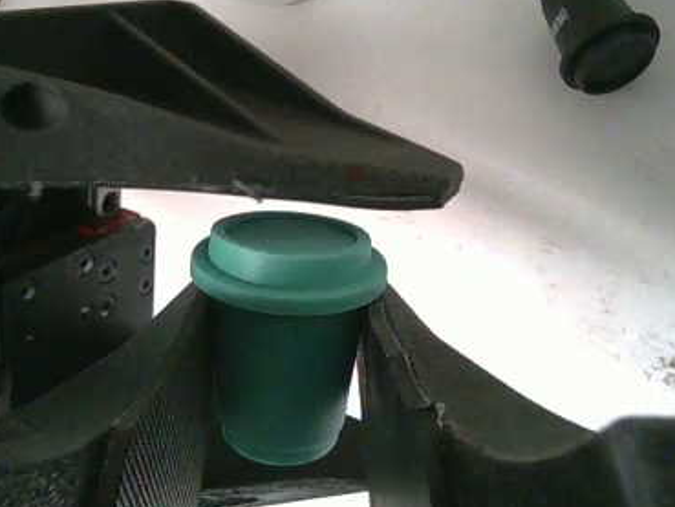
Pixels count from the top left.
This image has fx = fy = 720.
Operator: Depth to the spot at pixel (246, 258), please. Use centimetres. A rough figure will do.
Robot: Its depth is about 12 centimetres.
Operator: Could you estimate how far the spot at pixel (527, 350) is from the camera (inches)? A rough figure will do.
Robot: About 11 inches from the camera.
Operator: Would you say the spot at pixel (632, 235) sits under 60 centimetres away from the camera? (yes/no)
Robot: Yes
